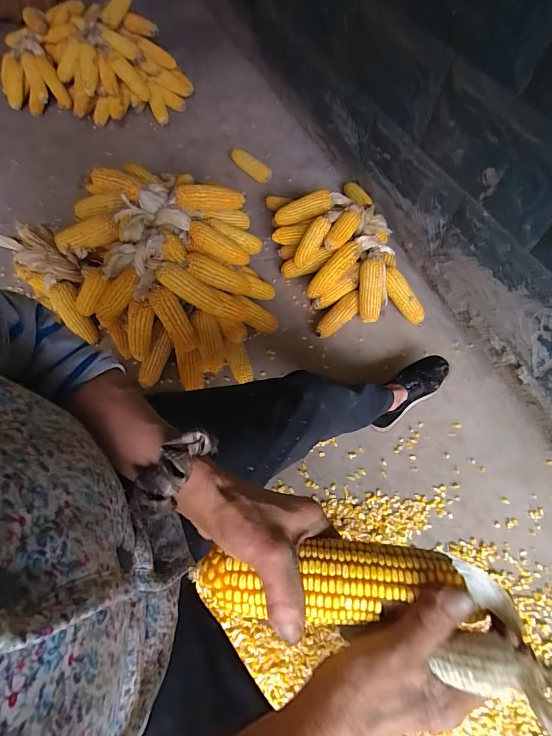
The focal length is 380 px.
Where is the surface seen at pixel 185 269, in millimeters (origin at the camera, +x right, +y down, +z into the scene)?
(-194, -211, 798)

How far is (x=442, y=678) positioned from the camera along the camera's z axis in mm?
238

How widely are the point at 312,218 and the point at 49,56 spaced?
3.905 feet

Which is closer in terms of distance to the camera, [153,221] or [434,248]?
[153,221]

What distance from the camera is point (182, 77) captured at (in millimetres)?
1422

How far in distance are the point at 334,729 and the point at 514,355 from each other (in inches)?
34.77

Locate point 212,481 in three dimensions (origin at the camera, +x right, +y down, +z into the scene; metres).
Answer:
(-0.046, 0.082, 0.275)

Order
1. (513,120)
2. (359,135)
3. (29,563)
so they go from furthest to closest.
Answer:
(359,135), (513,120), (29,563)

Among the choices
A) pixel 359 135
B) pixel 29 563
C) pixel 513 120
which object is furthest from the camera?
pixel 359 135

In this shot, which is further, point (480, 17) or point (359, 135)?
point (359, 135)

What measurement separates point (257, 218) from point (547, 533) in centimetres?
117.6

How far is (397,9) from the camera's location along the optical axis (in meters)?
0.900

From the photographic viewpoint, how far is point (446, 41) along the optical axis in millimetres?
906

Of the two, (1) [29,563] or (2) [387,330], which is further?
(2) [387,330]

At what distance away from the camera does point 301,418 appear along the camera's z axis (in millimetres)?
528

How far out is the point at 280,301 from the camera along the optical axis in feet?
3.616

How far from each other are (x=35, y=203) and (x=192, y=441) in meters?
1.351

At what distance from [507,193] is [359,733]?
89.4cm

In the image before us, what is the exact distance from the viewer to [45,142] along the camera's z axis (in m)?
1.412

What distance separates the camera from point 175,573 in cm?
33.7

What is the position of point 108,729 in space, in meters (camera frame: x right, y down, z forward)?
(-0.077, 0.165, 0.178)

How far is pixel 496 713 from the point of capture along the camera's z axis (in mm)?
670

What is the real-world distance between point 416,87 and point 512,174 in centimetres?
34.2
